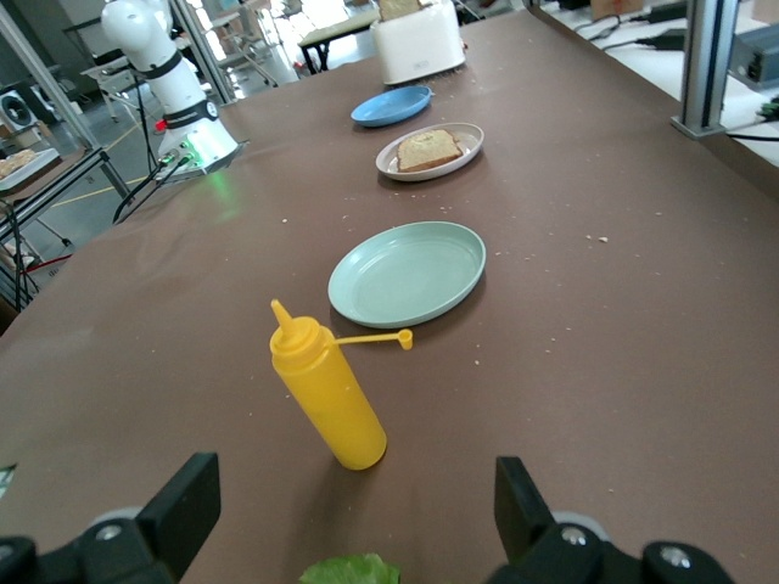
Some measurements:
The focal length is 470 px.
**What distance lies between the leaf and the tips of the gripper? (in millimeters) Tell me briefly.**
208 millimetres, roughly.

**fingertips to the mint-green plate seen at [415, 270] under 300 millimetres? Write 1 for yes and 0 for no.**
0

**Distance from the jaw tips to the yellow bottle along the approach axis? (in millimeters) Tell me briefly.**
Still 163 millimetres.

**How far apart sideways are the gripper tips and the yellow bottle, and in what direction? (in millimeters) Tell me briefly.**
Approximately 45 millimetres to the left.

